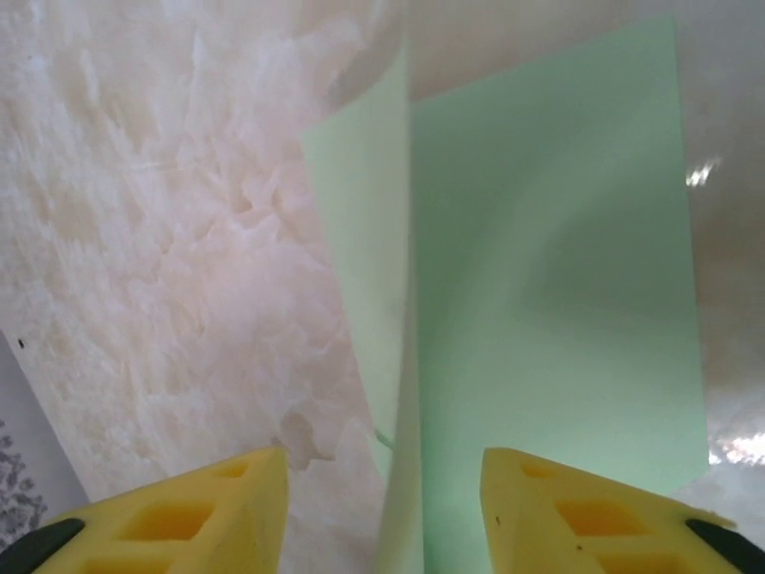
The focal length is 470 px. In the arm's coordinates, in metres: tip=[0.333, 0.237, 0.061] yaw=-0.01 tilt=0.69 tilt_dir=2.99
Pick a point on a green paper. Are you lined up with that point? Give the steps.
Green paper: pixel (562, 355)
Spot straight below the gripper: (500, 369)
Offset right in the image: about 0.016 m
Offset up in the image: about 0.009 m
Image right, in the arm's axes = (cos(yaw), sin(yaw)) = (cos(-0.01), sin(-0.01)) = (1.000, -0.010)
Image up, in the arm's axes = (-sin(yaw), cos(yaw)) = (0.010, 1.000)
Move = offset right * image right + offset up * image up = 0.016 * (1.000, -0.010) + 0.009 * (0.010, 1.000) = (0.016, 0.009) m
Goal = tip + move = (0.333, 0.237) + (0.016, 0.009) = (0.349, 0.246) m
Distance to move = sqrt(0.016^2 + 0.009^2) = 0.018 m
Lined up (within 0.02 m)? 0.018 < 0.02, so yes
